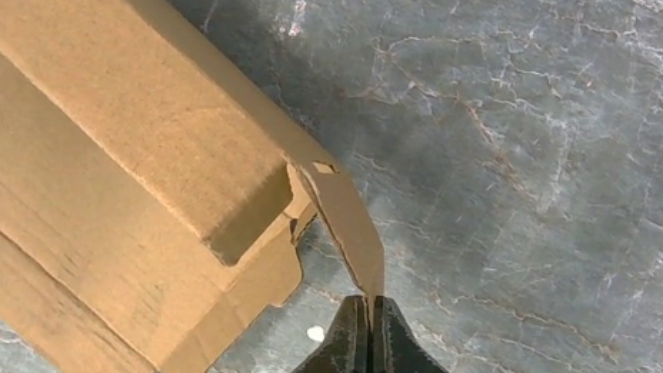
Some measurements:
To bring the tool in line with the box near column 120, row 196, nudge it left.
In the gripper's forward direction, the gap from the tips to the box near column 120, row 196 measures 0.057 meters.
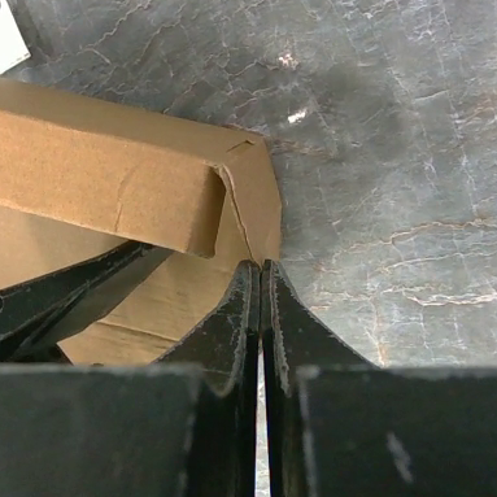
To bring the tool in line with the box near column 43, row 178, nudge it left.
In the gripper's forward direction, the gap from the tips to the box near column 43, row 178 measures 0.011 meters.
